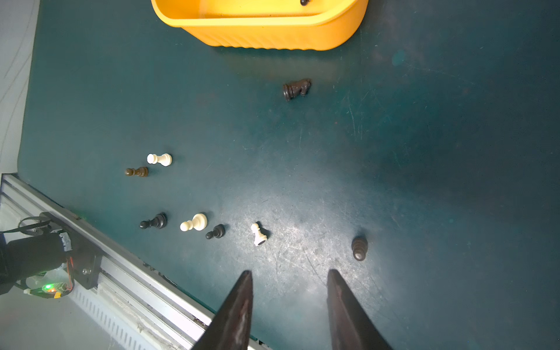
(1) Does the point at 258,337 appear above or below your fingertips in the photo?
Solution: Below.
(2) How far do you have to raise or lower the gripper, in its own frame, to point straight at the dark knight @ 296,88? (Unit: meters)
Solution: 0.067m up.
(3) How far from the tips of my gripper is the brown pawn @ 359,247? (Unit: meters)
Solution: About 0.125m.
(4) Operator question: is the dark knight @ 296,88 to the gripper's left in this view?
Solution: no
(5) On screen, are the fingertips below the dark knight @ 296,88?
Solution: Yes.
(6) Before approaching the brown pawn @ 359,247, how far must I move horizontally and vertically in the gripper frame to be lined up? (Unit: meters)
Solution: 0.075m right, 0.061m down.
